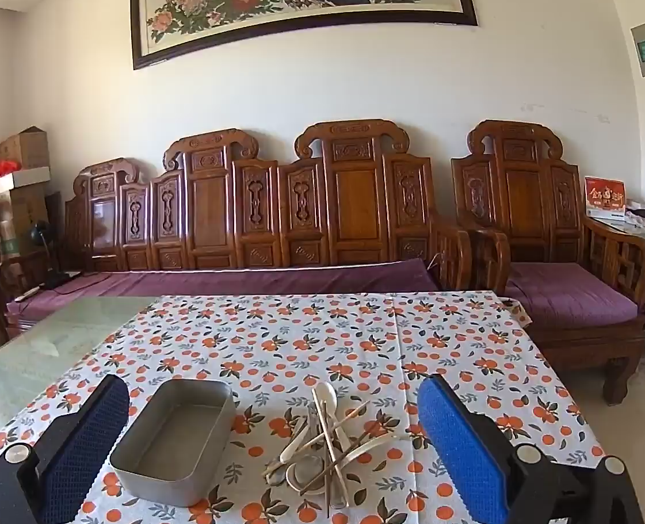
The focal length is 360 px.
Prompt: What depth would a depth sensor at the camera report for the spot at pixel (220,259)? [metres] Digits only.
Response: 1.68

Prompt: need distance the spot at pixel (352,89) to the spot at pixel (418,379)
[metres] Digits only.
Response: 1.39

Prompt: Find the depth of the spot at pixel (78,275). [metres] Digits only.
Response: 1.70

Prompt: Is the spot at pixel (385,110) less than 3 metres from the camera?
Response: Yes.

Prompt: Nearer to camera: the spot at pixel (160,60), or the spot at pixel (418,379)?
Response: spot at pixel (418,379)

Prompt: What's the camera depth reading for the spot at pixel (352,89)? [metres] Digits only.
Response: 1.53

